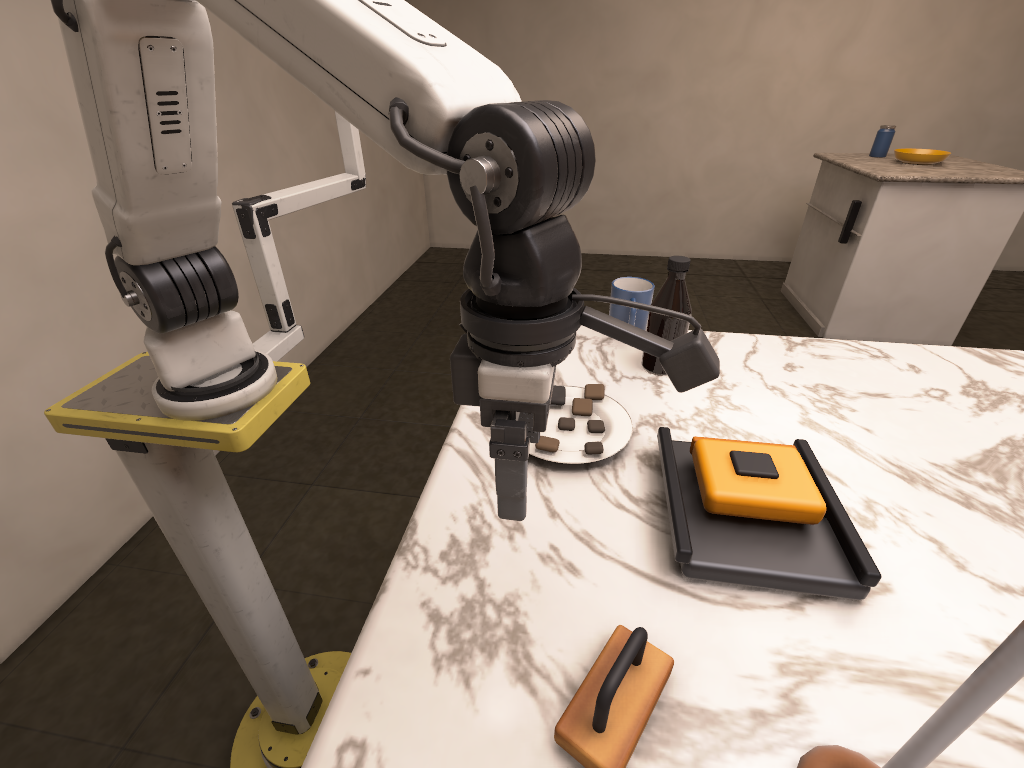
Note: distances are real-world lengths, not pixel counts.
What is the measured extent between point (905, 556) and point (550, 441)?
1.295 ft

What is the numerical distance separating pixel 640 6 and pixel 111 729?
4.579 metres

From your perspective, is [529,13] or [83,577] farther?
[529,13]

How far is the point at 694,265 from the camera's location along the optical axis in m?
4.095

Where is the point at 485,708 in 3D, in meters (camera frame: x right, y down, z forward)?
(-0.021, 0.258, 0.384)

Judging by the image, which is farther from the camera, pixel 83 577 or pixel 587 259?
pixel 587 259

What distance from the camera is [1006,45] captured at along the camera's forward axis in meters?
3.217

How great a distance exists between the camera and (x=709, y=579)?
473 millimetres

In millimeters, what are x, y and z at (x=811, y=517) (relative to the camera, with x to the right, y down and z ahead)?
(303, 135, 488)

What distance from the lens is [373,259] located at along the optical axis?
11.221ft

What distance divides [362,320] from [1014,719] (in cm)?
322.9

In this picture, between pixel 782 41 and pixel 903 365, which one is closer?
pixel 903 365

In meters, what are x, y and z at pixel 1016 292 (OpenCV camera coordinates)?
(3.695, -0.670, 3.534)

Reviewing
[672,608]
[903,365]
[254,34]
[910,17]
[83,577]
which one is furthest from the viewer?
[910,17]

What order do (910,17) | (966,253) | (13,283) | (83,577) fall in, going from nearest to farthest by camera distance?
(13,283) → (83,577) → (966,253) → (910,17)

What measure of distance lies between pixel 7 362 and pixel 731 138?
4.333 metres

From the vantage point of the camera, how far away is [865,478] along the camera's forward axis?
23.61 inches

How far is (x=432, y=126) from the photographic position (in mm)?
216

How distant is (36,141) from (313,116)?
1490mm

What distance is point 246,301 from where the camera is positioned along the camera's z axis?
7.144ft

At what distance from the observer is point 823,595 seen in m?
0.460

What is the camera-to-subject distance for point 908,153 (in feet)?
8.696

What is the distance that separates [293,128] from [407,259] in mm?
1675
